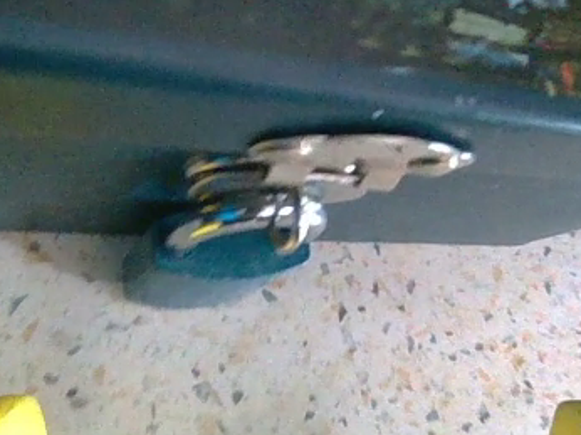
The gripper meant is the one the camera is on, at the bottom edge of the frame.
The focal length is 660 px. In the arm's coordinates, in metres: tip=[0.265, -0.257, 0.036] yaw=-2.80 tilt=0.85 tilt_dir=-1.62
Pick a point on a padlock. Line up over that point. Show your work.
Padlock: pixel (261, 209)
Going straight down, the gripper lands at: (239, 425)
Gap right in the picture: about -0.012 m (as if seen from straight overhead; perspective puts the point's pixel right of the landing spot)
Gap up in the picture: about 0.029 m
Picture right, in the arm's axes = (cos(yaw), sin(yaw)) = (cos(-2.80), sin(-2.80)) = (-0.942, -0.335)
Picture up, in the arm's axes = (-sin(yaw), cos(yaw)) = (0.335, -0.942)
Move = gap right * picture right + gap up * picture up = -0.012 * (-0.942, -0.335) + 0.029 * (0.335, -0.942) = (0.021, -0.023) m
Target = tip + move = (0.265, -0.257) + (0.021, -0.023) = (0.286, -0.280) m
Distance to move = sqrt(0.021^2 + (-0.023)^2) = 0.031 m
Lined up to begin with (within 0.02 m)? 0.031 >= 0.02, so no
